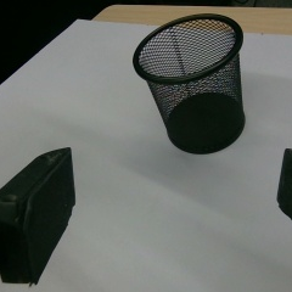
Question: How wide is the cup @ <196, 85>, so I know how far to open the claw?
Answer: 7.6 cm

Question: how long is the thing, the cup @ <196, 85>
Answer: 12.7 cm

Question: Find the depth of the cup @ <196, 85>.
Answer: 19.5 cm

